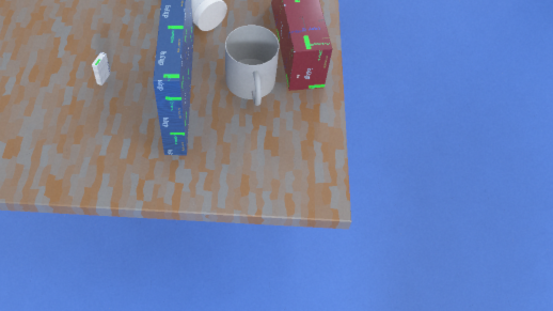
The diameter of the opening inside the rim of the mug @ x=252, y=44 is 8.7 cm.
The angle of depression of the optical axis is 58 degrees.
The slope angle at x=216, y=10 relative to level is 90 degrees.
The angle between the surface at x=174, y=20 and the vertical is 90 degrees.
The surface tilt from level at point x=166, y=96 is 90 degrees.
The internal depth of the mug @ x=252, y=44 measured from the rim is 8.5 cm.
